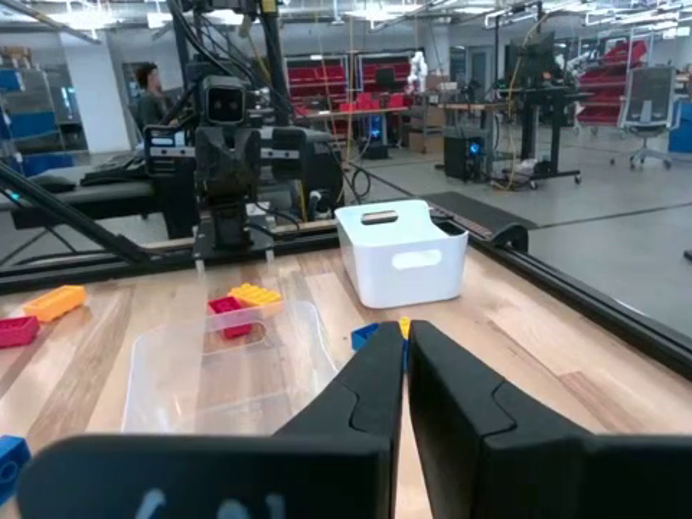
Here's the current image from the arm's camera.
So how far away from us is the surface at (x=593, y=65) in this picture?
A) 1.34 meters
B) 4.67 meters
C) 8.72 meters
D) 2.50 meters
B
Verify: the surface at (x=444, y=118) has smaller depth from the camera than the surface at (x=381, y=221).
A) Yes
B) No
B
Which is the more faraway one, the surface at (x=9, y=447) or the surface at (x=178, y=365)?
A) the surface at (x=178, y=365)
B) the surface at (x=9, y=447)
A
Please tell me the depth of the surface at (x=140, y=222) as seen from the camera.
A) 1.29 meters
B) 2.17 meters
A
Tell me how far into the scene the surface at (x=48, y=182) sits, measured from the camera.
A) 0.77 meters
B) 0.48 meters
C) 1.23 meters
C
